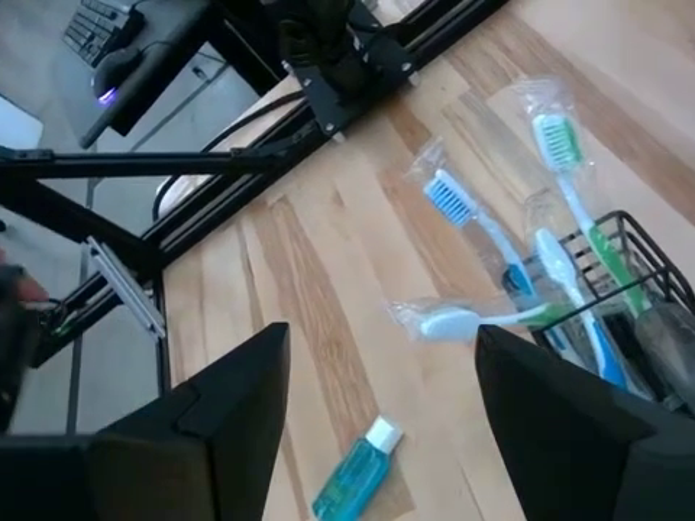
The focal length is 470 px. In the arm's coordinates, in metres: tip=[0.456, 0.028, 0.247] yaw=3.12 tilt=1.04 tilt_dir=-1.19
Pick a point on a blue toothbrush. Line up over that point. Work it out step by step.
Blue toothbrush: at (459, 209)
Spot straight below the gripper: (581, 476)
Error right in the image ≈ -0.005 m
Error up in the image ≈ 0.110 m
Image right, in the arm's axes = (cos(yaw), sin(yaw)) = (cos(3.12), sin(3.12)) = (-1.000, 0.022)
Image up, in the arm's axes = (-sin(yaw), cos(yaw)) = (-0.022, -1.000)
Move = error right × image right + error up × image up = -0.005 × (-1.000, 0.022) + 0.110 × (-0.022, -1.000) = (0.003, -0.110) m
New position = tip + move = (0.456, 0.028) + (0.003, -0.110) = (0.459, -0.082) m
Distance to move = √(0.003² + (-0.110)²) = 0.110 m
Already lined up (within 0.02 m)? 0.110 ≥ 0.02, so no
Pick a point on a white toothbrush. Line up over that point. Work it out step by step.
White toothbrush: at (552, 253)
Spot straight below the gripper: (581, 476)
Error right in the image ≈ 0.028 m, after correcting for the viewing angle (in raw pixels, the point is left of the landing spot)
Error up in the image ≈ 0.093 m
Image right, in the arm's axes = (cos(yaw), sin(yaw)) = (cos(3.12), sin(3.12)) = (-1.000, 0.022)
Image up, in the arm's axes = (-sin(yaw), cos(yaw)) = (-0.022, -1.000)
Move = error right × image right + error up × image up = 0.028 × (-1.000, 0.022) + 0.093 × (-0.022, -1.000) = (-0.030, -0.092) m
New position = tip + move = (0.456, 0.028) + (-0.030, -0.092) = (0.426, -0.064) m
Distance to move = √((-0.030)² + (-0.092)²) = 0.097 m
Already lined up (within 0.02 m)? 0.097 ≥ 0.02, so no
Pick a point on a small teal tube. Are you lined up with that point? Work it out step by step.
Small teal tube: at (372, 460)
Spot straight below the gripper: (581, 476)
Error right in the image ≈ -0.138 m
Error up in the image ≈ 0.019 m
Image right, in the arm's axes = (cos(yaw), sin(yaw)) = (cos(3.12), sin(3.12)) = (-1.000, 0.022)
Image up, in the arm's axes = (-sin(yaw), cos(yaw)) = (-0.022, -1.000)
Move = error right × image right + error up × image up = -0.138 × (-1.000, 0.022) + 0.019 × (-0.022, -1.000) = (0.138, -0.022) m
New position = tip + move = (0.456, 0.028) + (0.138, -0.022) = (0.594, 0.006) m
Distance to move = √(0.138² + (-0.022)²) = 0.140 m
Lined up (within 0.02 m)? 0.140 ≥ 0.02, so no
